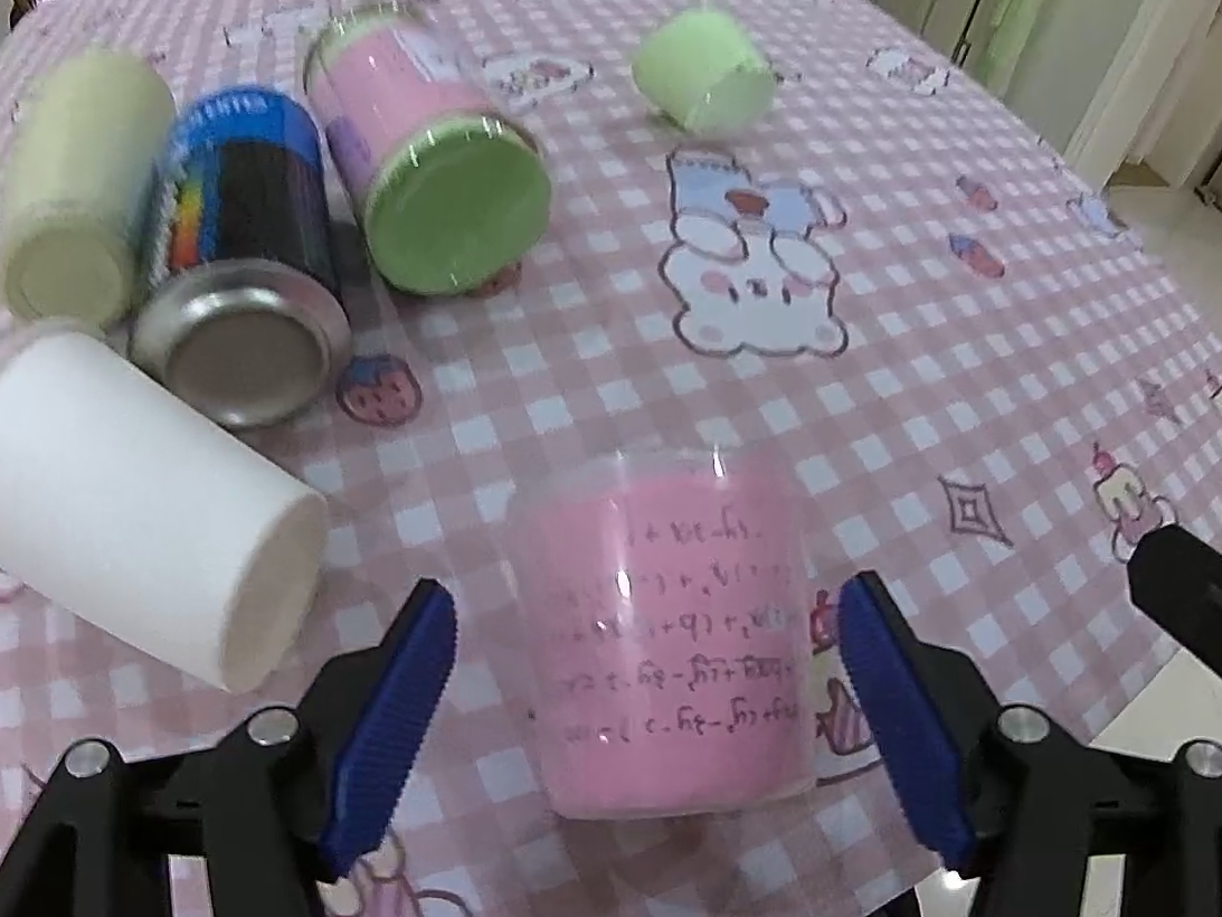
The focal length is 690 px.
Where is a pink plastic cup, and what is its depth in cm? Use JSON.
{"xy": [665, 598], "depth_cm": 12.1}
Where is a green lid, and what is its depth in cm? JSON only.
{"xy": [460, 205], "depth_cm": 20.8}
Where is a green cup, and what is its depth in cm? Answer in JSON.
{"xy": [702, 73], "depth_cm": 28.7}
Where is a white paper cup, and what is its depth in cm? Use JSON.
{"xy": [100, 488], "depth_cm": 11.1}
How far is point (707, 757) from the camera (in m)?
0.109
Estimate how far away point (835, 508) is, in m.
0.208
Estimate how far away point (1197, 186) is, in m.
2.440
